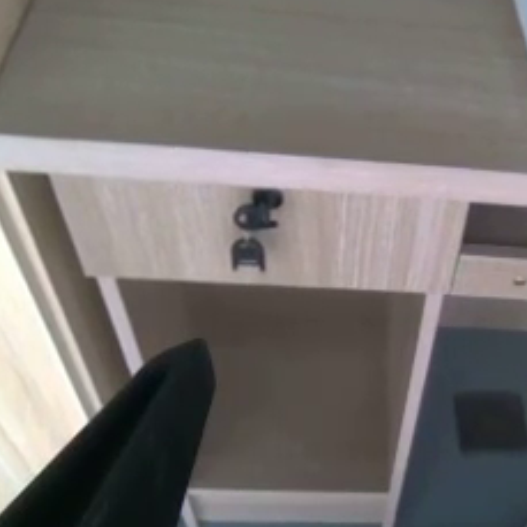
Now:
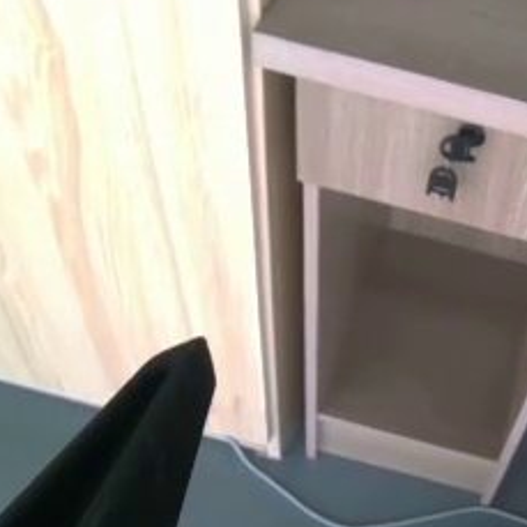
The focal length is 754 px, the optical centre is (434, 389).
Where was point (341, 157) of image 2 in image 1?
[129, 245]
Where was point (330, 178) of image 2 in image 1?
[123, 267]
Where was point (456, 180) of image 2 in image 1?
[263, 248]
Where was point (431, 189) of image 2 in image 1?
[238, 263]
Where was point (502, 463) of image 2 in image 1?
[394, 491]
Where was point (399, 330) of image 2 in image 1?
[254, 375]
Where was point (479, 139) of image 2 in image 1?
[277, 201]
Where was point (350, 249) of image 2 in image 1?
[177, 312]
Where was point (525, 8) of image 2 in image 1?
[297, 39]
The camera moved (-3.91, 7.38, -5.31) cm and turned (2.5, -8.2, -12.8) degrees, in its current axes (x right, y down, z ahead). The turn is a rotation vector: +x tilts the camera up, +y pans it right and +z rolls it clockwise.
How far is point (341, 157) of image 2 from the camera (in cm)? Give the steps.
Match in image 1: (129, 245)
Lens distortion: small
With the camera's turn undone = (129, 245) rotated by (-2.5, 8.2, 12.8) degrees = (283, 235)
Shift in y = 235 − 157 = 78 px
Pixels from centre = 235 − 389 = -154 px
Depth = (focal length × move down − pixels from centre × move ahead) ÷ shift = (754 × 7.38 − (-154) × (-5.31)) ÷ 78 = (5564.52 − 817.74) ÷ 78 = 4746.78 ÷ 78 = 60.9 cm
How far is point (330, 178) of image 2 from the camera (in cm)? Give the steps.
Match in image 1: (123, 267)
Lens distortion: small
With the camera's turn undone = (123, 267) rotated by (-2.5, 8.2, 12.8) degrees = (273, 254)
Shift in y = 254 − 178 = 76 px
Pixels from centre = 254 − 389 = -135 px
Depth = (focal length × move down − pixels from centre × move ahead) ÷ shift = (754 × 7.38 − (-135) × (-5.31)) ÷ 76 = (5564.52 − 716.85) ÷ 76 = 4847.67 ÷ 76 = 63.8 cm
